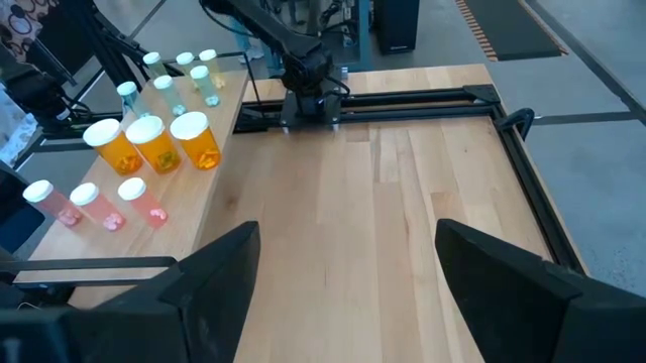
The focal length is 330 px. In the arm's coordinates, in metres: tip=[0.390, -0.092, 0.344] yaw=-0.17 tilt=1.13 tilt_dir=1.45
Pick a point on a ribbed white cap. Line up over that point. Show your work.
Ribbed white cap: pixel (102, 132)
Spot straight below the gripper: below the picture
Error right in the picture ≈ -0.303 m
Error up in the picture ≈ 0.267 m
Picture right, in the arm's axes = (cos(yaw), sin(yaw)) = (cos(-0.17), sin(-0.17)) = (0.986, -0.169)
Picture up, in the arm's axes = (-sin(yaw), cos(yaw)) = (0.169, 0.986)
Move = error right × picture right + error up × picture up = -0.303 × (0.986, -0.169) + 0.267 × (0.169, 0.986) = (-0.254, 0.314) m
Target = tip + move = (0.390, -0.092) + (-0.254, 0.314) = (0.136, 0.222) m
Distance to move = √((-0.254)² + 0.314²) = 0.404 m
Already lined up (within 0.02 m)? 0.404 ≥ 0.02, so no
